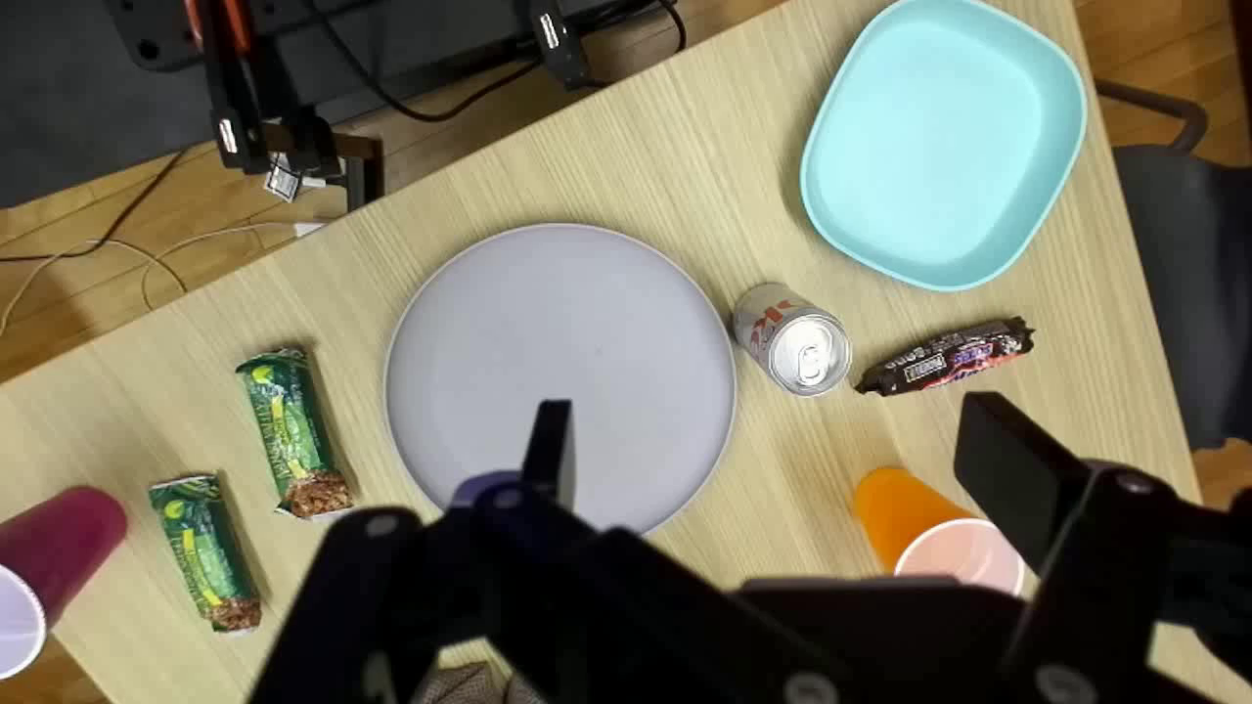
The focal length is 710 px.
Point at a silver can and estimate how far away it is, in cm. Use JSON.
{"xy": [794, 336], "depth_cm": 44.8}
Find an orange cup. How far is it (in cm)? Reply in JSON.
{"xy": [917, 523], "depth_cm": 49.7}
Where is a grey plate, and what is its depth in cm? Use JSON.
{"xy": [558, 352], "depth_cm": 54.2}
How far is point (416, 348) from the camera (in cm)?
52.7
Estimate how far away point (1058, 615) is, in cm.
7.9
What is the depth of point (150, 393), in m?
0.529
